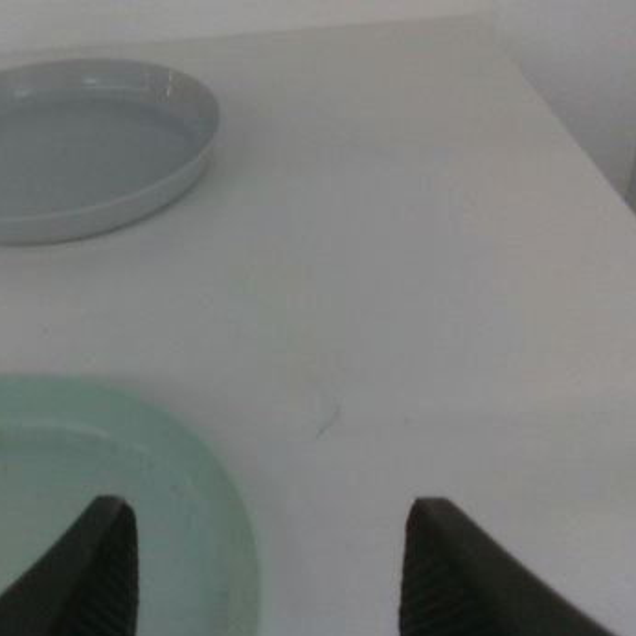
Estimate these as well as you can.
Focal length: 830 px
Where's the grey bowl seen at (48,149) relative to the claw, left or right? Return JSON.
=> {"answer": "left"}
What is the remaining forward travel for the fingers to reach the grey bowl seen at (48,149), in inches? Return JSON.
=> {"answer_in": 15.0}
